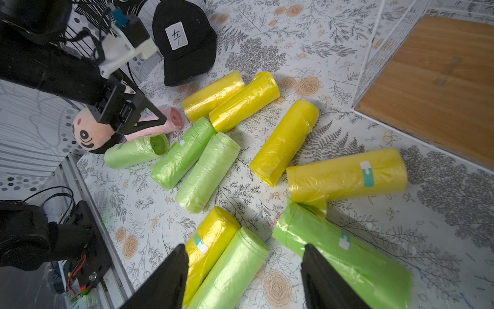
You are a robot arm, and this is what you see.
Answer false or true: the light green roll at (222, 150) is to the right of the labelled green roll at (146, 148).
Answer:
True
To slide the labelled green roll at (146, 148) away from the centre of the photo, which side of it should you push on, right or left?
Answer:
Right
